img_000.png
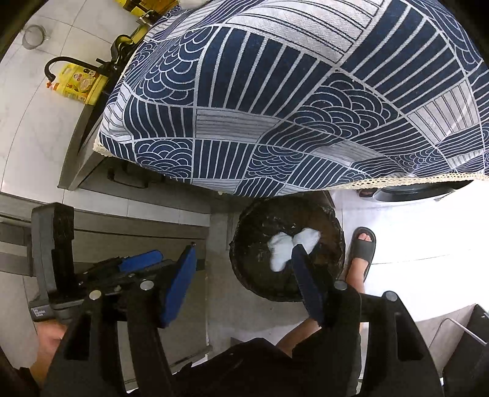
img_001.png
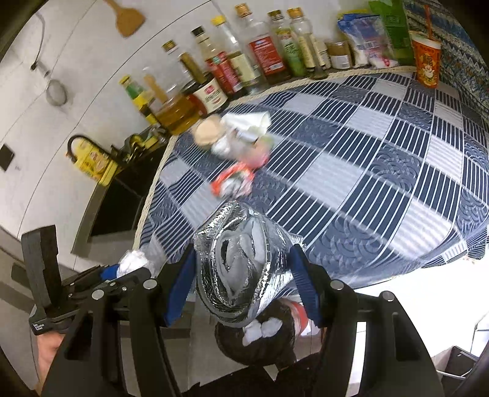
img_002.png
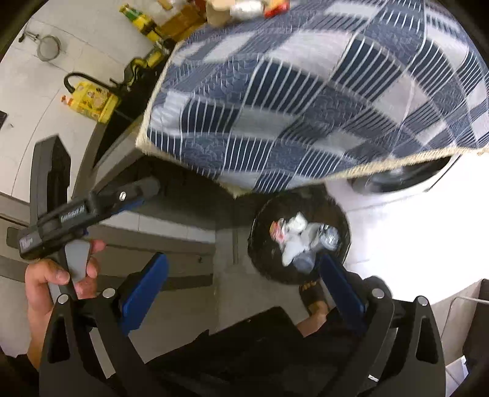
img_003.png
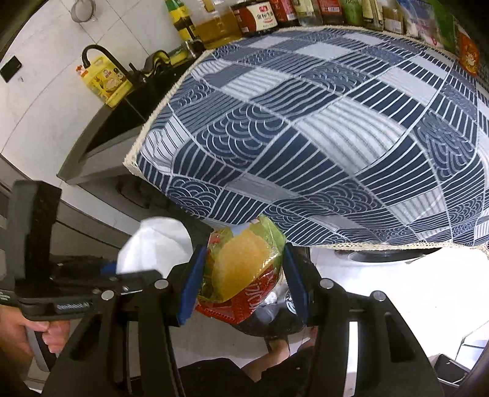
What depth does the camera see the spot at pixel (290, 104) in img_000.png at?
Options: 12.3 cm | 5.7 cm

12.3 cm

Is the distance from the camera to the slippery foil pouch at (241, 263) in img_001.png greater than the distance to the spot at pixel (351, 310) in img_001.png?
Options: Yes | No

Yes

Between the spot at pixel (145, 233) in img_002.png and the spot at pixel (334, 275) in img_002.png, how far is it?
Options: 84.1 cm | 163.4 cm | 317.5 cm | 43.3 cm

84.1 cm

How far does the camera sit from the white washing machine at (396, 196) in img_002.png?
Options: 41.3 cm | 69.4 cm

69.4 cm

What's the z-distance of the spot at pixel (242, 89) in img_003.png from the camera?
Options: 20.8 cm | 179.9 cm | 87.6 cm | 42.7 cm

20.8 cm

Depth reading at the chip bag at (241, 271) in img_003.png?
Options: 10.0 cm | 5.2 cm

10.0 cm

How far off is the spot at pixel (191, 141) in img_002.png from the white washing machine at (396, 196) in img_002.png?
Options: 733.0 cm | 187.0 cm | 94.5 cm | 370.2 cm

94.5 cm

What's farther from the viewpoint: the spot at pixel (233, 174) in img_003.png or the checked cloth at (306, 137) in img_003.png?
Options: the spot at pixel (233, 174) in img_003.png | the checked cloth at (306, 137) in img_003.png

the spot at pixel (233, 174) in img_003.png

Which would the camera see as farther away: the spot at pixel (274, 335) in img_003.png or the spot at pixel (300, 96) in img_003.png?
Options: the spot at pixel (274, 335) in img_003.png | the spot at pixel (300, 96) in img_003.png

the spot at pixel (274, 335) in img_003.png

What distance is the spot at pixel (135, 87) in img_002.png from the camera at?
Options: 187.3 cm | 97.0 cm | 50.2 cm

50.2 cm

